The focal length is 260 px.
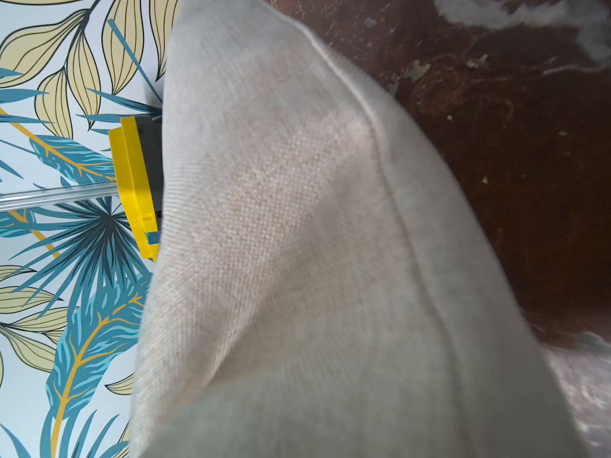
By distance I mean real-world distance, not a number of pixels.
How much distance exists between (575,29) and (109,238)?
0.963 meters

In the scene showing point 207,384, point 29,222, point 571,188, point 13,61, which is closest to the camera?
point 207,384

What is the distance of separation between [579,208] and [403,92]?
0.092 m

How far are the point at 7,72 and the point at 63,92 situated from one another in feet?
0.252

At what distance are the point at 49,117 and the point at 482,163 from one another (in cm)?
74.3

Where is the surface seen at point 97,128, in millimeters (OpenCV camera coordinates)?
(-492, -222, 555)

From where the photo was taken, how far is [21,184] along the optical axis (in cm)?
62.4

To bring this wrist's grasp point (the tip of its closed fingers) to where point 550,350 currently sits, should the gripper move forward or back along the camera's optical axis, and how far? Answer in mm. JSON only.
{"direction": "forward", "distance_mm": 27}

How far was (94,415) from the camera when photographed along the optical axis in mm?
626

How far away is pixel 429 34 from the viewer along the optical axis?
135 millimetres

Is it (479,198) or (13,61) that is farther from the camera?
(13,61)

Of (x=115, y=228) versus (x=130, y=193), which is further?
(x=115, y=228)

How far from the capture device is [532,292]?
4.85 inches

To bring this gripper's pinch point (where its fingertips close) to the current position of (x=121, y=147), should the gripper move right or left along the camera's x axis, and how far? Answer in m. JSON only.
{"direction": "left", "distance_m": 0.323}

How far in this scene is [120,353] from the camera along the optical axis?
2.242 feet

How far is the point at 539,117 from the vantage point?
4.31 inches

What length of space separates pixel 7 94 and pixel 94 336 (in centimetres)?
57.1

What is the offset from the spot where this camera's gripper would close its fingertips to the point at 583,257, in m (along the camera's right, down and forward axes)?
(0.113, -0.040, 0.012)

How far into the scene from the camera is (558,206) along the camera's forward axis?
11.1cm

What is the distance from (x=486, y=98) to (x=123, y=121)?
54.2cm

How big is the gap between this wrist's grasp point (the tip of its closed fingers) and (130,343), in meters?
0.826

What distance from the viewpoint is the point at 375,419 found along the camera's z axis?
0.257 feet

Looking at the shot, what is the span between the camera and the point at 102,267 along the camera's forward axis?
71.8cm

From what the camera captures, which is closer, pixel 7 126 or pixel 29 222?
pixel 7 126

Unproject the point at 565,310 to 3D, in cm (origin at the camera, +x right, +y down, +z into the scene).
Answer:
(10.4, 3.0, 11.5)

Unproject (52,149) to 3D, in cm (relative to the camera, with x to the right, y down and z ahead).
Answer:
(-61.5, -17.9, 56.2)

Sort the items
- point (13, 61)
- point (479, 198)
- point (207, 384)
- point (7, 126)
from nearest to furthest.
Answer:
point (207, 384) → point (479, 198) → point (13, 61) → point (7, 126)
